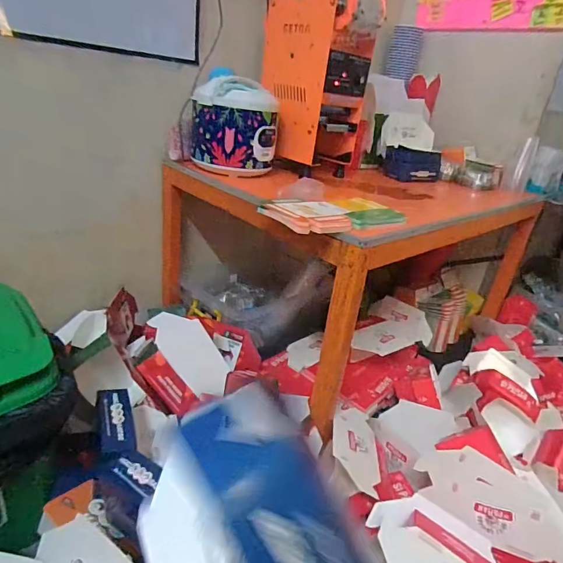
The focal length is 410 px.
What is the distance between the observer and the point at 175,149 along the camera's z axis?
123.9 cm

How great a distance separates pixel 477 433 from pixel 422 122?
120.9 cm

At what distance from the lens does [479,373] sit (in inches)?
52.85

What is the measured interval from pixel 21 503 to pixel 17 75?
96.9 centimetres

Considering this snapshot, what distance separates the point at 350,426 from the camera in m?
1.034

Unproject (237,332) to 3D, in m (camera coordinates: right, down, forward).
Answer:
(-0.132, 0.153, 1.226)

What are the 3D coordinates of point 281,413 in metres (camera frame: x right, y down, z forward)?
(0.001, 0.311, 0.960)

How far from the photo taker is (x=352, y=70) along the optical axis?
3.933 ft

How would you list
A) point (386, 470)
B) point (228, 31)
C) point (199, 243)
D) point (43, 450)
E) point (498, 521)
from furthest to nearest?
point (199, 243) → point (228, 31) → point (386, 470) → point (498, 521) → point (43, 450)

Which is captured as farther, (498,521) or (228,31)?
(228,31)

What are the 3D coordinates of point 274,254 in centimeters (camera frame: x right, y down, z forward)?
(-2.6, -10.3, 155.4)

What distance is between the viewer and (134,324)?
1178 millimetres

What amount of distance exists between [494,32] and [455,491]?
1599mm

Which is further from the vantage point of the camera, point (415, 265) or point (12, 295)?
point (415, 265)

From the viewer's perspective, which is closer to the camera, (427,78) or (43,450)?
(43,450)

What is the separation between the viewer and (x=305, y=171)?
129.1cm

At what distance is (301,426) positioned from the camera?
98.2 cm

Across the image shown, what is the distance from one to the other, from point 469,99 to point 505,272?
73.0 centimetres

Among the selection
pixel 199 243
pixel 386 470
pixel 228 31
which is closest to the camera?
pixel 386 470

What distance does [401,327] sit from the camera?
4.413 feet

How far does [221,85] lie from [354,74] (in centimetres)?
40.6

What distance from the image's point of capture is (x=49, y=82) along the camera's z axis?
1.084 meters

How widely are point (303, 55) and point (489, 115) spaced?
2.960ft
